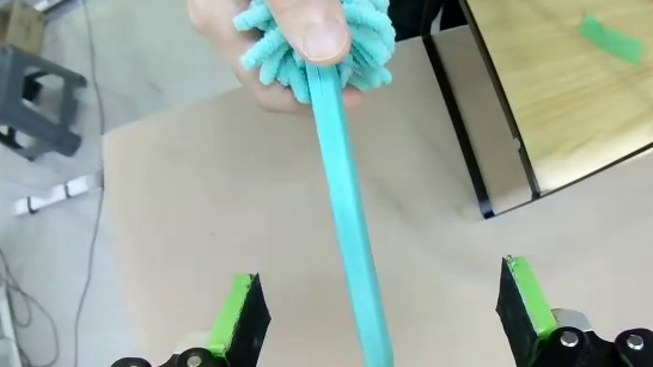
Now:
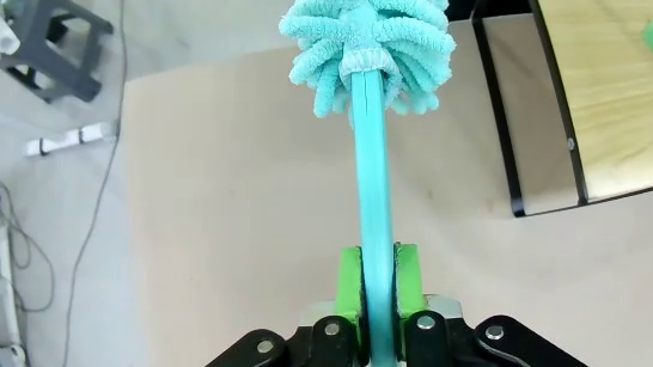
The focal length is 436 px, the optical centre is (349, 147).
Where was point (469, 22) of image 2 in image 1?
[419, 39]
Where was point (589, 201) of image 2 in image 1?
[541, 194]
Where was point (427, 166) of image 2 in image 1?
[395, 181]
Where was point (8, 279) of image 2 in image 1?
[12, 338]
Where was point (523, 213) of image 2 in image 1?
[492, 214]
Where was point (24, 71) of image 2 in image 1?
[4, 131]
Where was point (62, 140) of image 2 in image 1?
[49, 196]
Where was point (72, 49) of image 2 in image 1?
[48, 105]
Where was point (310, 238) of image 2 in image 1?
[292, 263]
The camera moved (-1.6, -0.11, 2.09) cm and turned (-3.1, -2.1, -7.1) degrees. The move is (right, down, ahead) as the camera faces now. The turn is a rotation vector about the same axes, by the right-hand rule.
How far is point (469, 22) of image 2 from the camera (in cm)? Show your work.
Match in image 1: (419, 39)
Lens distortion: too large to triangulate
Depth by eye ≈ 43.2 cm
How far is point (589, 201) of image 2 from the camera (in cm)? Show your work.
Match in image 1: (541, 194)
Lens distortion: too large to triangulate
Depth by eye ≈ 23.2 cm
